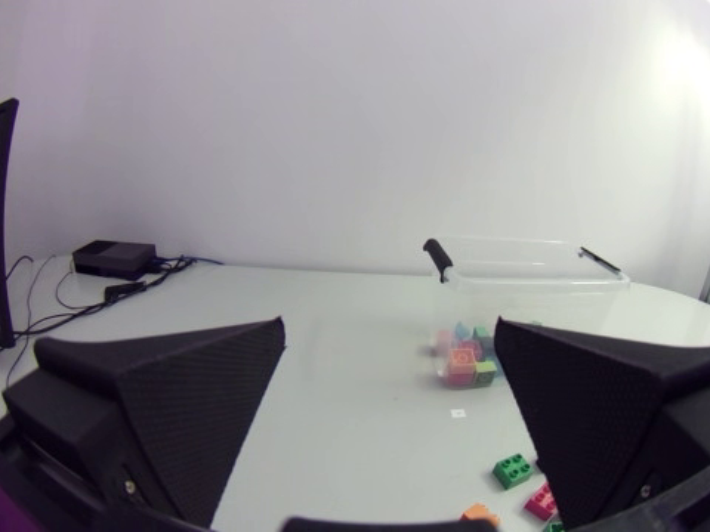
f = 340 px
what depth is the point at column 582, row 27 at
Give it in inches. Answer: Roughly 21.7 inches from the viewpoint.
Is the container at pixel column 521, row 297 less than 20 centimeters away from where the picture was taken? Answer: No.
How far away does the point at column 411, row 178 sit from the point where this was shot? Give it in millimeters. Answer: Close to 738 millimeters.
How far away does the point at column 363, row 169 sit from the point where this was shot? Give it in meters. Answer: It's roughly 0.732 meters from the lens.
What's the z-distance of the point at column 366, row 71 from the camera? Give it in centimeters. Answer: The camera is 64.5 centimeters from the point at column 366, row 71.
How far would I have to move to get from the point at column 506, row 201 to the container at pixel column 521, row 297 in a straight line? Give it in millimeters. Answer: It's about 483 millimeters.
